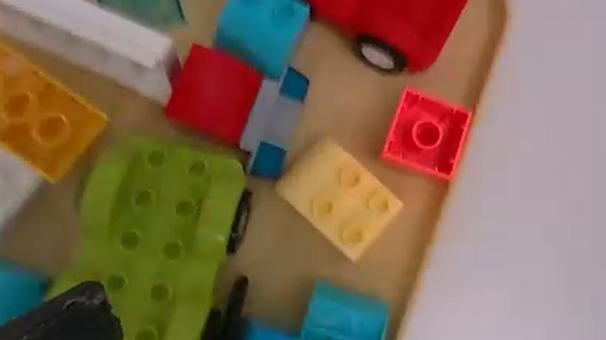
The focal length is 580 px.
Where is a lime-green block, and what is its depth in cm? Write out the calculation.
Location: (166, 206)
Edge pixels: (81, 245), (212, 288)
Span in the image = √((212 - 81)² + (288 - 245)²) = 138 px
Actual span ≈ 5.1 cm
Distance = focal length × actual span / span in the image = 580 × 5.1 / 138 = 21.4 cm
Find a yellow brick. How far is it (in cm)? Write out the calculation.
Location: (343, 200)
Edge pixels: (299, 160), (378, 233)
Span in the image = √((378 - 299)² + (233 - 160)²) = 108 px
Actual span ≈ 4.5 cm
Distance = focal length × actual span / span in the image = 580 × 4.5 / 108 = 24.2 cm
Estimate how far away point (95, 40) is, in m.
0.217
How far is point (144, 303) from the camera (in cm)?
21.2
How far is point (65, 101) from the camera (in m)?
0.231
